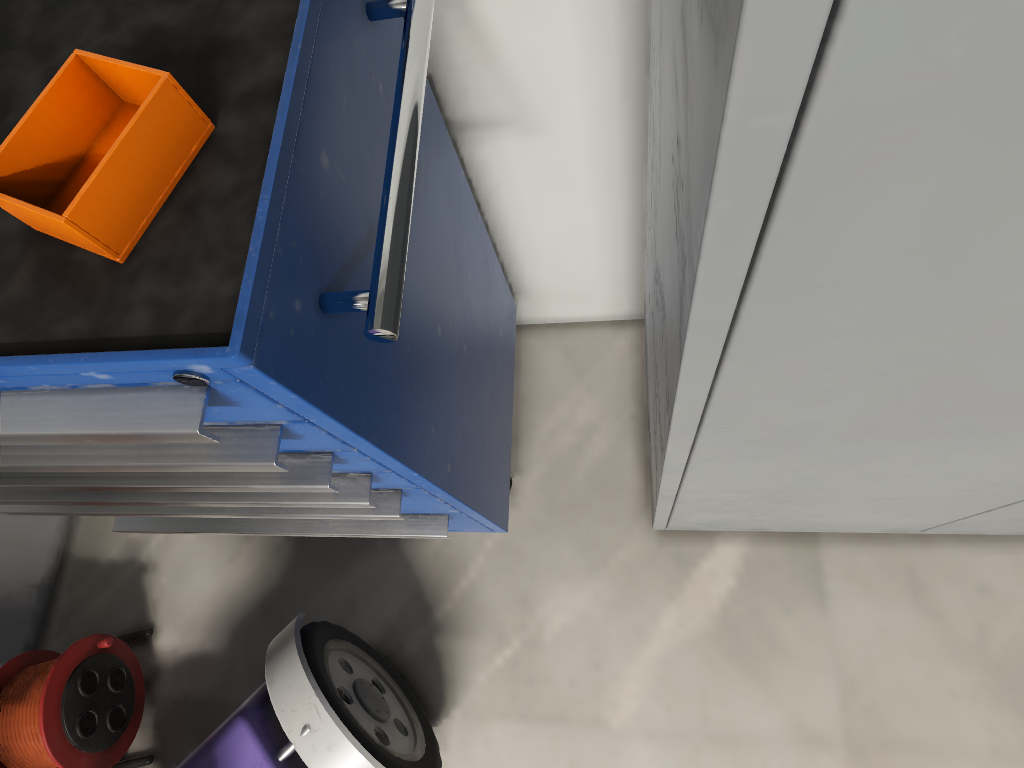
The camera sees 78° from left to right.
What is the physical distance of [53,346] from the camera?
0.41 meters

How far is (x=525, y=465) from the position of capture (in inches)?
51.82

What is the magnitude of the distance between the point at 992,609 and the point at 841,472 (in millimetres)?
678

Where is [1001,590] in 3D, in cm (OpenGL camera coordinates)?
(84.5, -35.7, -108.4)

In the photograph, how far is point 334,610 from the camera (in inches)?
50.63

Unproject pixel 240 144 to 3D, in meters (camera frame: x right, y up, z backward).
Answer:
(-0.192, 0.170, -0.445)

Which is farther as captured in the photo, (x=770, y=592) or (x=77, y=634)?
(x=77, y=634)

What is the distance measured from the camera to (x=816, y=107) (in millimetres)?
201

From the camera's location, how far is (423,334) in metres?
0.71

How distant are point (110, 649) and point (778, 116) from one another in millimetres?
1458

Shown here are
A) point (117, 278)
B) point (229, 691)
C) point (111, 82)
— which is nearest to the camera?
point (117, 278)

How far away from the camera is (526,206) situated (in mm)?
1013

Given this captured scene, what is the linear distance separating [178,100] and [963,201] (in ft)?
1.48

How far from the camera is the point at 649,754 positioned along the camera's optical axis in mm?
1097

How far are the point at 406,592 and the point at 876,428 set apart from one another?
98.7 centimetres

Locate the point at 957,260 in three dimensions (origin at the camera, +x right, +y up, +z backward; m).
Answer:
(0.199, 0.055, -0.281)

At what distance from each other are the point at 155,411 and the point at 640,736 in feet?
3.37

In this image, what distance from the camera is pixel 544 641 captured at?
1.19 meters

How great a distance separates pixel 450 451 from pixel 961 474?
1.877 ft

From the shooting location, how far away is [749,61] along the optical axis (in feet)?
0.61

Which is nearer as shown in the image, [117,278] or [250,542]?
[117,278]

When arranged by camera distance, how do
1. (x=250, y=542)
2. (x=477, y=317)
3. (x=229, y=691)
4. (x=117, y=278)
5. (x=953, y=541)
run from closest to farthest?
(x=117, y=278), (x=477, y=317), (x=953, y=541), (x=229, y=691), (x=250, y=542)

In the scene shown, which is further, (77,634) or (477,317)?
(77,634)
